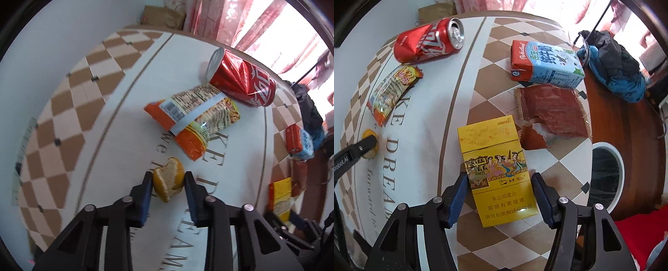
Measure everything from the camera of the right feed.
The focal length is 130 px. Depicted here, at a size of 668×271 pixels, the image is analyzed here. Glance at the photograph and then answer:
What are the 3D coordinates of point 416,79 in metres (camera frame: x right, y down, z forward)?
(-0.129, -0.095, 0.149)

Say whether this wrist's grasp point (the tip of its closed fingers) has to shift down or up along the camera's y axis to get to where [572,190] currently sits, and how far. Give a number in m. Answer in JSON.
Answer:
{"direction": "down", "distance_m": 0.019}

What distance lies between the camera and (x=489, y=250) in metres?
0.111

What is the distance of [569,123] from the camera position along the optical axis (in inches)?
4.76

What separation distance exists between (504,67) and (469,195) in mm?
160

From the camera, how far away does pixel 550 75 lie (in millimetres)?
123

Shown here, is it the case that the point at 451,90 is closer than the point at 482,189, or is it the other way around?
the point at 482,189

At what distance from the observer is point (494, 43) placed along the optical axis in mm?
159

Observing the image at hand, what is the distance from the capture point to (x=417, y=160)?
12.9 centimetres

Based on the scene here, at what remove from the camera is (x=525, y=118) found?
0.130 metres

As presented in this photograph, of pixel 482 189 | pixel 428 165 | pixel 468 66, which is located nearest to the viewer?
pixel 482 189

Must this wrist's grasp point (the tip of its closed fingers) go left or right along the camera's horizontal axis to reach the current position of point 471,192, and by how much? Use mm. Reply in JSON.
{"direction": "left", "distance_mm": 30}

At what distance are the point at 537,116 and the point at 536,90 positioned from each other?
30 millimetres

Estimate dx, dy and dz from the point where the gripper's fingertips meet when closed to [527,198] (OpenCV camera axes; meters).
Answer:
(0.023, 0.014, -0.026)

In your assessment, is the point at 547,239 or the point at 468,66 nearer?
the point at 547,239

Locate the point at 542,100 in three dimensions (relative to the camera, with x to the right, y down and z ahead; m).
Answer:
(0.044, -0.043, 0.124)

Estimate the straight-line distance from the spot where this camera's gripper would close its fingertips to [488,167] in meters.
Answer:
0.028

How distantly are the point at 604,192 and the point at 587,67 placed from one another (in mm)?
822

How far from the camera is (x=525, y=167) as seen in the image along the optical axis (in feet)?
0.356

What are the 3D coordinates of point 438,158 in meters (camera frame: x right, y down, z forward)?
(-0.068, 0.019, 0.130)

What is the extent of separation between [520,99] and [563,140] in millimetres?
65

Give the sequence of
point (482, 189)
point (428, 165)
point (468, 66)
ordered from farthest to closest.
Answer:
point (468, 66) → point (428, 165) → point (482, 189)

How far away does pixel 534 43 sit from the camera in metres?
0.118

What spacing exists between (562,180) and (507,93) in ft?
0.382

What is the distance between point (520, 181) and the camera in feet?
0.349

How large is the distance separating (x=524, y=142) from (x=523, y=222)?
0.285ft
